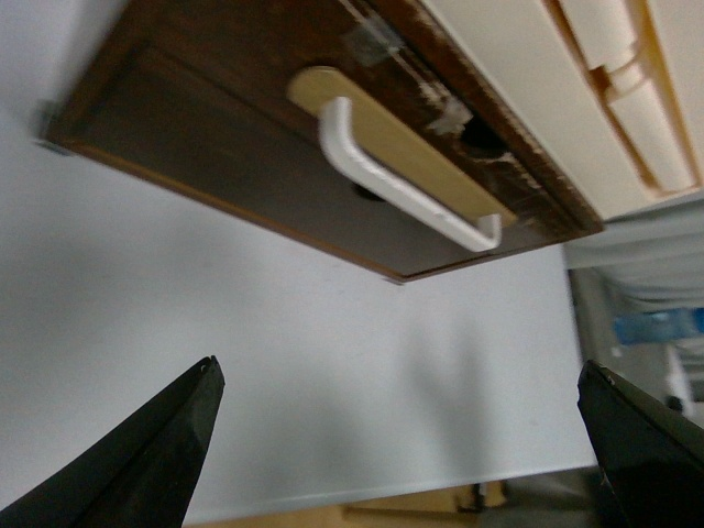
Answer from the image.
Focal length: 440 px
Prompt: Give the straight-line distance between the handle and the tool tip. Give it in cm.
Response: Approximately 12.9 cm.

